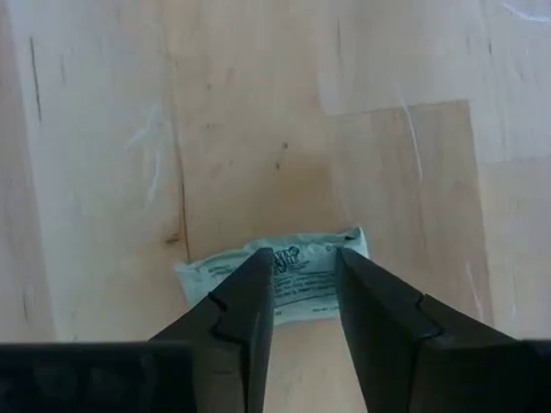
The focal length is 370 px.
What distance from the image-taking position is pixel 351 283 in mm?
90

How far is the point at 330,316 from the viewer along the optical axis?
11.2 centimetres

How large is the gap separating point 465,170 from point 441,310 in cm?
5.7

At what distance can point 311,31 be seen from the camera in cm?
11.1

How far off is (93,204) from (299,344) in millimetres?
75

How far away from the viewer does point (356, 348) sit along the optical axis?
0.089m

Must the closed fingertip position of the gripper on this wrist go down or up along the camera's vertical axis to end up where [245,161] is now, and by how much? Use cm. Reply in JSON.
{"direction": "up", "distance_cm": 3.2}

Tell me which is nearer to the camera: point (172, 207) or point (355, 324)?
point (355, 324)

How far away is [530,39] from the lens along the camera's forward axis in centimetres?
10.9

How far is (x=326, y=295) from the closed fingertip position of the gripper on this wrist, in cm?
0.9

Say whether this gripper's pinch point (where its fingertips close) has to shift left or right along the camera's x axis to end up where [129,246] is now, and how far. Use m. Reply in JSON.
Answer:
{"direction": "left", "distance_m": 0.056}

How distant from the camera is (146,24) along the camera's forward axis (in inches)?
4.41

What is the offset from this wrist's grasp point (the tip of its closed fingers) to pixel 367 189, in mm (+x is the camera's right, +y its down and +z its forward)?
(16, -23, 2)

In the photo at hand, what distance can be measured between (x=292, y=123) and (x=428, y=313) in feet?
0.218

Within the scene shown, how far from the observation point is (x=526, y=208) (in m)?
0.110

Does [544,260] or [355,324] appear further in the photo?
[544,260]

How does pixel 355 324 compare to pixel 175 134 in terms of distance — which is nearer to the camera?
pixel 355 324

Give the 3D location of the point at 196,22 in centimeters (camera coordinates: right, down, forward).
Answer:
(-2.3, -5.5, 11.2)

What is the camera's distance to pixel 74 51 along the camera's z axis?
0.113 m

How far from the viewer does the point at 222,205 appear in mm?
113

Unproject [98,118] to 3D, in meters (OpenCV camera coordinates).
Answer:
(-0.054, -0.027, 0.113)

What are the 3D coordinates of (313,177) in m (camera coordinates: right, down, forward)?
(0.011, -0.009, 0.112)

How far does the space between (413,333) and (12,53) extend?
134 millimetres

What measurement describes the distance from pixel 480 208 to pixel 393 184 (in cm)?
2.7
